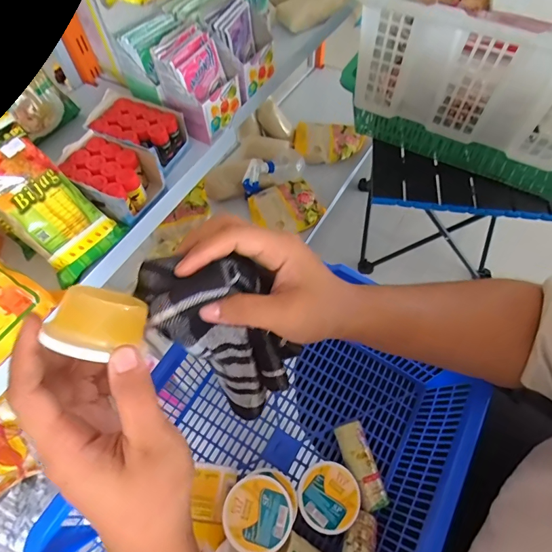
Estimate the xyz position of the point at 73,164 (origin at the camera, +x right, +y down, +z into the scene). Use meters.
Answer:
(-0.245, -0.135, 0.458)

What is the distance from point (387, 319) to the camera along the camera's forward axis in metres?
0.290

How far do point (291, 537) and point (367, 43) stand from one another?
57.8 centimetres

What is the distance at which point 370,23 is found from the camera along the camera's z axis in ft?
1.596

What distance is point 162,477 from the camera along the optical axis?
199mm

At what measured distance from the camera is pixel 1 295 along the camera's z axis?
34.5 cm

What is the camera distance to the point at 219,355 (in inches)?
10.50

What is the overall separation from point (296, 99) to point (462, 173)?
0.935 m

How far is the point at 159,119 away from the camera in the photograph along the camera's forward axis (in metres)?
0.495

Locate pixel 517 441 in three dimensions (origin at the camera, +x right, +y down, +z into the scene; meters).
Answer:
(0.262, 0.180, 0.409)

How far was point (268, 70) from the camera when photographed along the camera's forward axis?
588mm

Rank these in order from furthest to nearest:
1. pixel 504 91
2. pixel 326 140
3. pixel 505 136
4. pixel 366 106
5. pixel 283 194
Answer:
pixel 326 140 > pixel 283 194 > pixel 366 106 > pixel 505 136 > pixel 504 91

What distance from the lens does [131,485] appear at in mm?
192

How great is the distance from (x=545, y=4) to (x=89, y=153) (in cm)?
70.5

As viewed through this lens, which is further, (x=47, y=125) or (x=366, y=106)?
(x=366, y=106)

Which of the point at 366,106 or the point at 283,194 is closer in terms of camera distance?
the point at 366,106

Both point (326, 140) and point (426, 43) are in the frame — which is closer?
point (426, 43)

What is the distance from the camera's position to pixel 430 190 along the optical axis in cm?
72.6

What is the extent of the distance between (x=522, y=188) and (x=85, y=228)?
2.248 ft

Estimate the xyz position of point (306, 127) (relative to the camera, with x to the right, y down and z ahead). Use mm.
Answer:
(93, -448, 1143)

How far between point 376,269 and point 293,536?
2.630 feet

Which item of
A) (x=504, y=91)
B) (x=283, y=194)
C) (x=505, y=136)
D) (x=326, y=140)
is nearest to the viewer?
(x=504, y=91)

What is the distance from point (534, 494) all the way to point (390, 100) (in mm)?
512
